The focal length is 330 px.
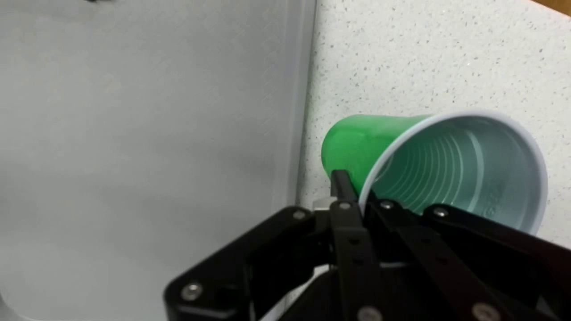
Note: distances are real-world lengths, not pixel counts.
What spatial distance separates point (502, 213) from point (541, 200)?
18 millimetres

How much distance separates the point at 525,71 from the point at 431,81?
81 millimetres

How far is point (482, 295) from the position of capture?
7.5 cm

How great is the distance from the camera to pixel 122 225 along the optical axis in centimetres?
31.0

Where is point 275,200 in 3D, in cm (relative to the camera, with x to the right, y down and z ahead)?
(-1.2, 3.8, 30.8)

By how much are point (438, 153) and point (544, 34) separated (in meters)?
0.171

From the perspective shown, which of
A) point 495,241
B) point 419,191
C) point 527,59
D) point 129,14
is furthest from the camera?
point 527,59

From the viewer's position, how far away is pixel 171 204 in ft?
0.999

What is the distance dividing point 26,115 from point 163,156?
0.370 ft

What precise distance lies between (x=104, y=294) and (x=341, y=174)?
1.003 feet

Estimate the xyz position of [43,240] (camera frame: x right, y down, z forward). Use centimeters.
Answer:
(-23.0, 7.5, 31.0)

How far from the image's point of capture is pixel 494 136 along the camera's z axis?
0.159 metres

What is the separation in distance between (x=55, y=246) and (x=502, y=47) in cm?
43.9

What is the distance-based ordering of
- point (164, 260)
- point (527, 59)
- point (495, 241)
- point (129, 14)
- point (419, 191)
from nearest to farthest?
point (495, 241) → point (419, 191) → point (129, 14) → point (527, 59) → point (164, 260)

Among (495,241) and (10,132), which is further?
(10,132)

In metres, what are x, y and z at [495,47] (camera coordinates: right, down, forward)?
(0.172, -0.094, 0.271)

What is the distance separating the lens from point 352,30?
0.259m

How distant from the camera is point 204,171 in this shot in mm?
295

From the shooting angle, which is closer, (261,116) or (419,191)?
(419,191)

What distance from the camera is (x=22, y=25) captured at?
0.807 feet

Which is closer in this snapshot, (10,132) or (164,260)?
(10,132)

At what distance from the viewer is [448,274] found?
0.277ft

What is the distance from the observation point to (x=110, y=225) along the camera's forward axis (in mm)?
309
